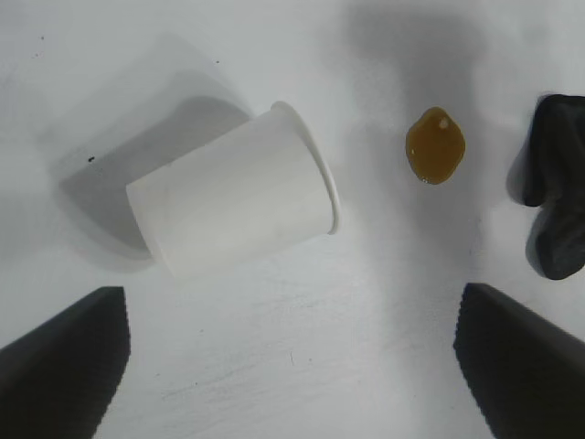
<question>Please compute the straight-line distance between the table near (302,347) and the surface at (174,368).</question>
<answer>Close to 7.2 centimeters.</answer>
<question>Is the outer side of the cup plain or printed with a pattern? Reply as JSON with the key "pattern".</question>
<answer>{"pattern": "plain"}</answer>
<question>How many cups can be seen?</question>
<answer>There is one cup.</answer>
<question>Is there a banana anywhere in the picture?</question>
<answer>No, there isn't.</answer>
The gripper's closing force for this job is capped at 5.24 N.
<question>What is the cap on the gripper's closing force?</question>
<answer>The closing force is capped at 5.24 N.</answer>
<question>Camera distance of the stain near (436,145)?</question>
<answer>About 29.4 centimeters from the camera.</answer>
